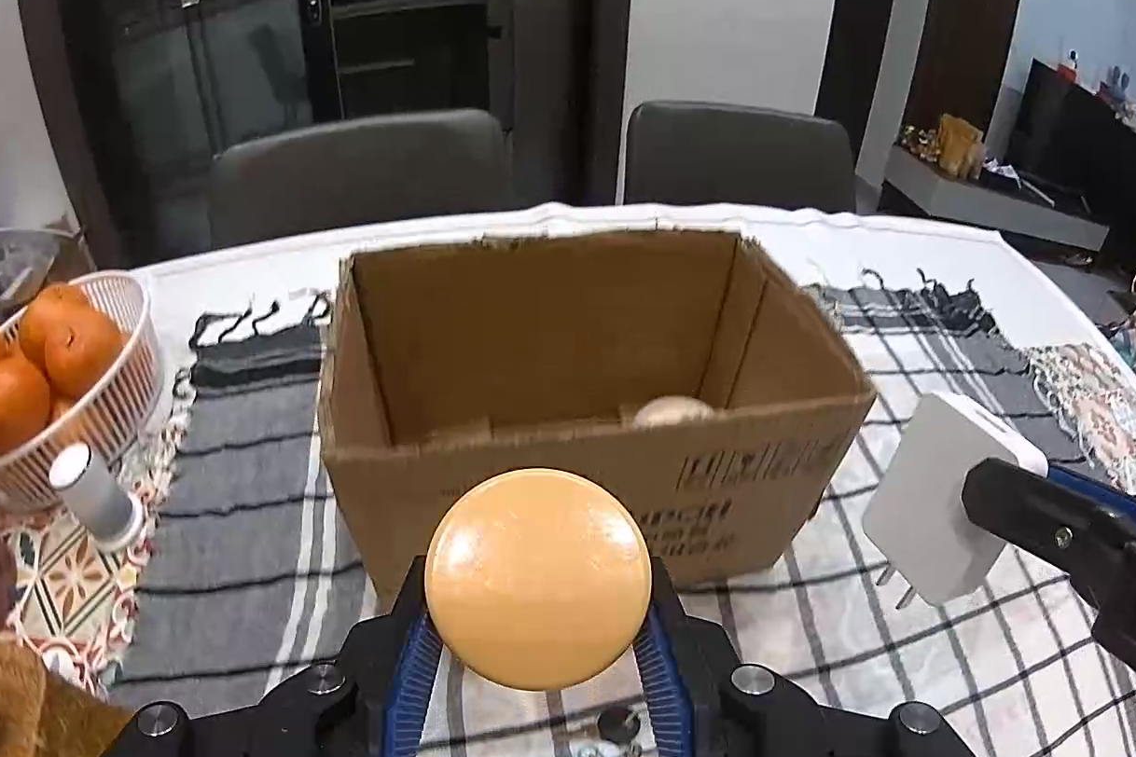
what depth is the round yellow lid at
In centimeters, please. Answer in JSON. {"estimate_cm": 9.4}
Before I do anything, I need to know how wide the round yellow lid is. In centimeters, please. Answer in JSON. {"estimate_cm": 3.9}
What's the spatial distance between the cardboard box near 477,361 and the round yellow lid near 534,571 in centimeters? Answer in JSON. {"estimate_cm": 26.6}
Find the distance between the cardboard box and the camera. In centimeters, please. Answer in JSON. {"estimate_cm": 34.9}
